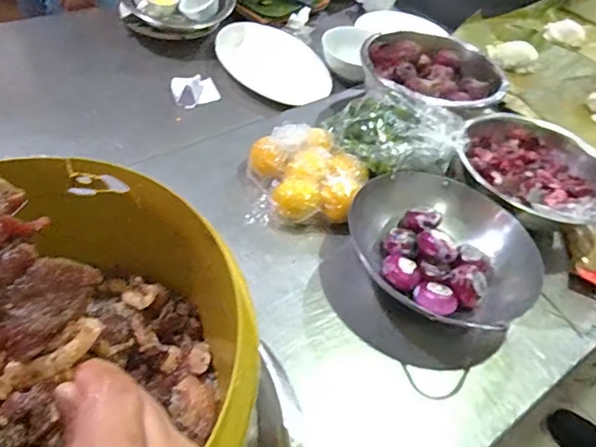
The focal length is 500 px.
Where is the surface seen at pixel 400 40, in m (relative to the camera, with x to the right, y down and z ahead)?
(0.204, -0.378, 1.014)

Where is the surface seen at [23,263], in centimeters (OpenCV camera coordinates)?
(-12.7, 1.8, 21.9)

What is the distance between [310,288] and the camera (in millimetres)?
729

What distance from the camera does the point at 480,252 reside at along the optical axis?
76.7 centimetres

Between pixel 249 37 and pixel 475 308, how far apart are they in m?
0.84

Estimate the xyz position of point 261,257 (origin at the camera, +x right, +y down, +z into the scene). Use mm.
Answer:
(-59, 46, 748)

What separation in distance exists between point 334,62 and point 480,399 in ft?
2.57

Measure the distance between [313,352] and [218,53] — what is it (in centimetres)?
79.5

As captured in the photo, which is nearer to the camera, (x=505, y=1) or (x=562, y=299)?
(x=562, y=299)

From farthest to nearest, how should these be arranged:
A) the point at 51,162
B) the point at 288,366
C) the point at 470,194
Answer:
the point at 470,194
the point at 288,366
the point at 51,162

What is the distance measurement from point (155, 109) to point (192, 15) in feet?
1.11

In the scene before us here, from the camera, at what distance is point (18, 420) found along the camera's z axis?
1.041 ft

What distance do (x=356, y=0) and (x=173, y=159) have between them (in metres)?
0.93

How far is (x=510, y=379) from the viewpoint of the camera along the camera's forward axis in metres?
0.70

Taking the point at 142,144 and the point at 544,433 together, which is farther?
the point at 544,433

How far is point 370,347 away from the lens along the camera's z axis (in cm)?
69.5

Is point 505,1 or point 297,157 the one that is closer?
point 297,157

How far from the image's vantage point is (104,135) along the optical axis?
0.92 m

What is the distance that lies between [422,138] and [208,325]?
52.1cm

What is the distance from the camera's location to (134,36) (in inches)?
44.78

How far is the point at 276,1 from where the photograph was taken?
1.36 m

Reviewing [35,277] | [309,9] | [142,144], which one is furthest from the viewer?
[309,9]

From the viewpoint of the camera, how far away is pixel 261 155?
0.82m
